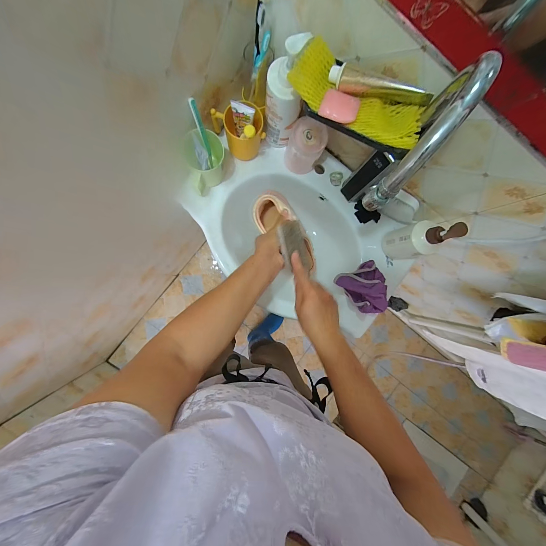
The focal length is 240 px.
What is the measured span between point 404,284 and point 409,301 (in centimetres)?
20.2

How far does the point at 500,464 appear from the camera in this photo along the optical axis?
154.4cm

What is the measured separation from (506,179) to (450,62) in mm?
216

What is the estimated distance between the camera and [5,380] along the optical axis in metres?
0.541

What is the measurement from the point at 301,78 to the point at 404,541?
53.9cm

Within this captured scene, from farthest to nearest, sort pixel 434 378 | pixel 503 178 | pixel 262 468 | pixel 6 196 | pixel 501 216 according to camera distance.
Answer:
1. pixel 434 378
2. pixel 501 216
3. pixel 503 178
4. pixel 6 196
5. pixel 262 468

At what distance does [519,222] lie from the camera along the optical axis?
46.2cm

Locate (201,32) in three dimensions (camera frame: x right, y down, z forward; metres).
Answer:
(-0.107, -0.358, 0.363)

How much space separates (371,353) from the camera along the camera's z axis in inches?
61.20

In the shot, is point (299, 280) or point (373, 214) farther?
point (373, 214)

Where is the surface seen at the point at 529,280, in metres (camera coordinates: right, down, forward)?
(0.589, 0.018, 0.558)

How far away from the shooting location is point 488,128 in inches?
14.27

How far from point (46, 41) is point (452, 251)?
83.2 centimetres

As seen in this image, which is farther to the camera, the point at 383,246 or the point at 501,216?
the point at 383,246

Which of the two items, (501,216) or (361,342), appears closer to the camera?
(501,216)

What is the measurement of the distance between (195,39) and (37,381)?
0.920m

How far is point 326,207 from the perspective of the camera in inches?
25.82

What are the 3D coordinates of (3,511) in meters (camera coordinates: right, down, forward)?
(-0.127, 0.112, 0.115)

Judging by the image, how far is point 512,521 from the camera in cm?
134.8

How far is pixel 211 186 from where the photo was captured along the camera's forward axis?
579 millimetres

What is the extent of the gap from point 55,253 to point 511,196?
2.618 feet

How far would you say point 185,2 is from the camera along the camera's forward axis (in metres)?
0.308

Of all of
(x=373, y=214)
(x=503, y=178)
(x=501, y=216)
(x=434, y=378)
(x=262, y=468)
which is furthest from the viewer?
(x=434, y=378)
